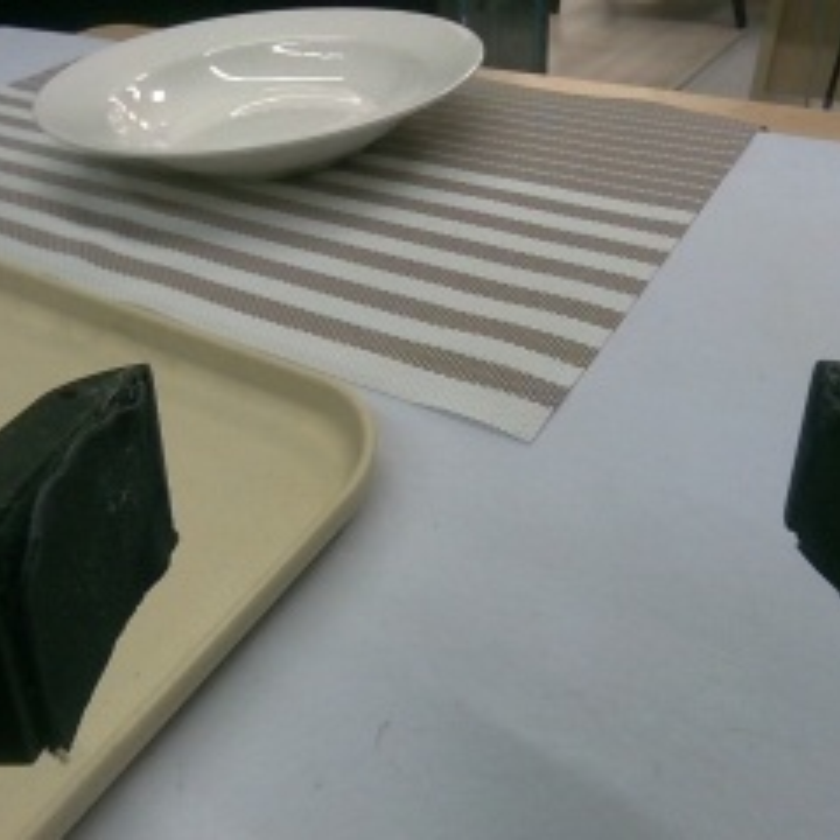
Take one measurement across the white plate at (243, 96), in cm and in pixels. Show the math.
Physical size ~ 19.3 cm
Edge pixels: (36, 115), (468, 76)
Size in pixels = sqrt((468 - 36)**2 + (115 - 76)**2) = 434 px
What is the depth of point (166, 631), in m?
0.167
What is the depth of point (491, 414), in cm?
21.7
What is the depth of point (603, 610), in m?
0.167
